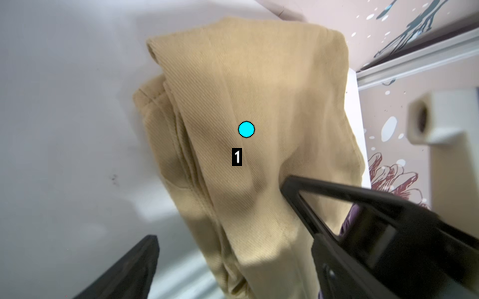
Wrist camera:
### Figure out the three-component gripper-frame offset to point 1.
right by 0.6 cm, up by 4.7 cm, forward by 4.1 cm

